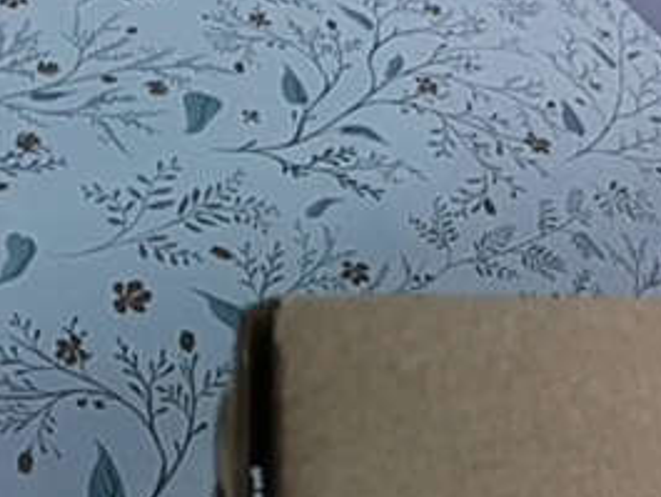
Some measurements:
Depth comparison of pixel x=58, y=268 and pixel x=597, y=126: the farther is pixel x=597, y=126.
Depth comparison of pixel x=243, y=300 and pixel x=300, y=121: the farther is pixel x=300, y=121.
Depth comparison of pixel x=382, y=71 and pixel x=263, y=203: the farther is pixel x=382, y=71.
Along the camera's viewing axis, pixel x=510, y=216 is 45.2 centimetres out.
